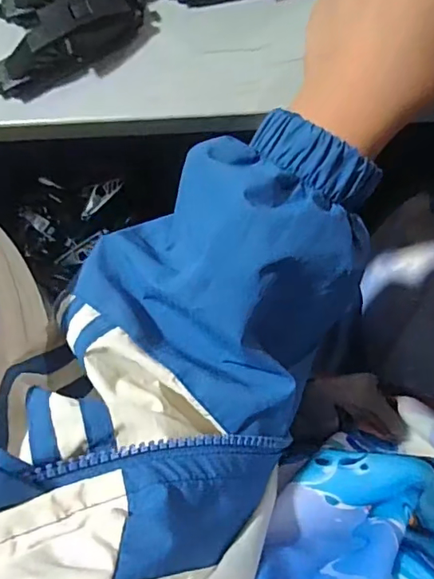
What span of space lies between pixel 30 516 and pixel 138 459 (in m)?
0.036

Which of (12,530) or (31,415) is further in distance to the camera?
(31,415)

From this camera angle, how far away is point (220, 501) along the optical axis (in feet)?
0.551

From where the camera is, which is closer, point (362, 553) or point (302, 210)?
point (362, 553)

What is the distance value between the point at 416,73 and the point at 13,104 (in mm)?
187

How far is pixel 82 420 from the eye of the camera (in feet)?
0.560

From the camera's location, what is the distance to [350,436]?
26.3 centimetres

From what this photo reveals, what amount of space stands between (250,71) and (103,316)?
14.1 centimetres

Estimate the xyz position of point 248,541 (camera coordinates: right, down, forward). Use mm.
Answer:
(11, 84, 166)

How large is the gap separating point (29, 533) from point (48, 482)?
0.015 meters

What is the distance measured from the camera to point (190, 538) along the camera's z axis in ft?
0.494

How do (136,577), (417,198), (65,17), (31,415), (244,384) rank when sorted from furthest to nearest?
1. (417,198)
2. (65,17)
3. (244,384)
4. (31,415)
5. (136,577)

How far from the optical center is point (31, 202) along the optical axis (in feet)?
2.225

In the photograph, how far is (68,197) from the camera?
69.1 cm

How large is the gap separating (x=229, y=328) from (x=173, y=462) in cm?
5.0

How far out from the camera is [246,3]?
0.846 feet

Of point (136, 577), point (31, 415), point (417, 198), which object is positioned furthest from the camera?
point (417, 198)

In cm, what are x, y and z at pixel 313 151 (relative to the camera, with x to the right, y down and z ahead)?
(3.6, -5.1, 19.8)

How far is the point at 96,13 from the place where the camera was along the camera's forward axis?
239 millimetres

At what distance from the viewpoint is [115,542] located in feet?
0.459

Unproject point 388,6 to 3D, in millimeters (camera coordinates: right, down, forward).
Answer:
(62, -103, 196)

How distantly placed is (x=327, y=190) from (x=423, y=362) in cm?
22.4

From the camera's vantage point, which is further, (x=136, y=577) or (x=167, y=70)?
(x=167, y=70)
